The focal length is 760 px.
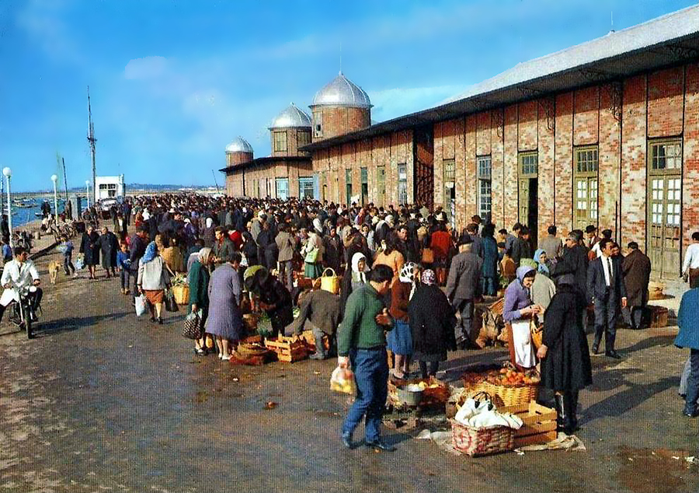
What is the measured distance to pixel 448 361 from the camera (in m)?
11.4

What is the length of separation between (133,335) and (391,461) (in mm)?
7947

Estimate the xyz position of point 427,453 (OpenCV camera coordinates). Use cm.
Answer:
(76, 202, 743)

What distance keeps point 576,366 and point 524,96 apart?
53.5 ft

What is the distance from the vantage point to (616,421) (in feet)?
27.1

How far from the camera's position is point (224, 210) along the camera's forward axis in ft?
103

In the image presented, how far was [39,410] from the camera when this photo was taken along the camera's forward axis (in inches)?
360

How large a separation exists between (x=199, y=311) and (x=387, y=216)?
29.0 feet

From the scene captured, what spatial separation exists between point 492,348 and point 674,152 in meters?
7.95

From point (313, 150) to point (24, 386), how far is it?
1609 inches

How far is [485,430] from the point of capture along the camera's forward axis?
7219 mm

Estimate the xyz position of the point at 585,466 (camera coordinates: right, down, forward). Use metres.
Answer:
(2.18, 2.03, 7.03)

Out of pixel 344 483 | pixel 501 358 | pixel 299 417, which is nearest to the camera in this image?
pixel 344 483

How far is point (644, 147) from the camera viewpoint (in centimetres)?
1811

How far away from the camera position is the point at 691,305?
8219mm

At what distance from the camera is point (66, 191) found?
6981 centimetres

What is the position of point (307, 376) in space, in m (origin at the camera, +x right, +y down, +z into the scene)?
(-0.59, 1.80, 10.59)

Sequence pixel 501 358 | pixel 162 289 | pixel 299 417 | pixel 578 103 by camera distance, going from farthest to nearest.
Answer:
pixel 578 103 > pixel 162 289 > pixel 501 358 > pixel 299 417

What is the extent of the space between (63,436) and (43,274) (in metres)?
18.3

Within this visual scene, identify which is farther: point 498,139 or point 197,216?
point 197,216

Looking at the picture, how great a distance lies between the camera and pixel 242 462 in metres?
7.22

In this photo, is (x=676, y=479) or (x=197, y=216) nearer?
(x=676, y=479)

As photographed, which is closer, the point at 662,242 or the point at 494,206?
the point at 662,242
